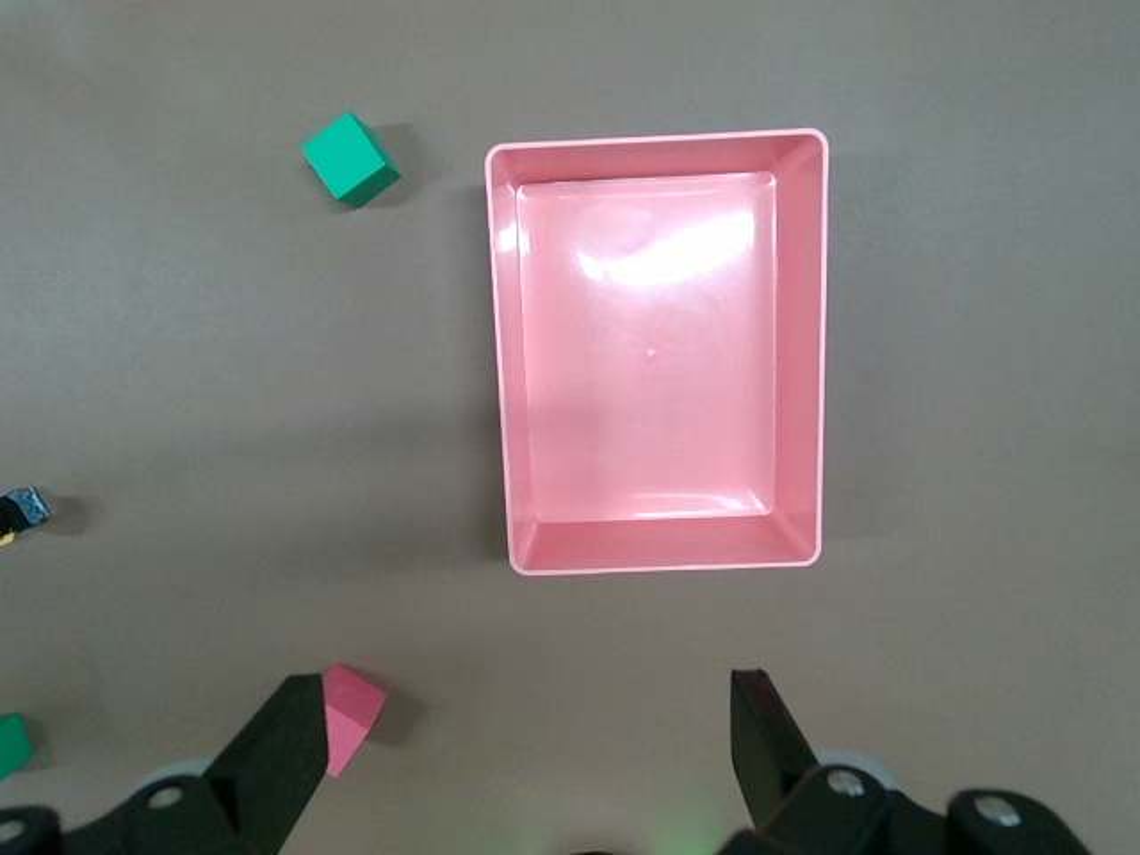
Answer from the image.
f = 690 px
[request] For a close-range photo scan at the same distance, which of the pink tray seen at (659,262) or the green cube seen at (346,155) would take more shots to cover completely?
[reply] The pink tray
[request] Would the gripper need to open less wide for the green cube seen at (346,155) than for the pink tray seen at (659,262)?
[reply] Yes
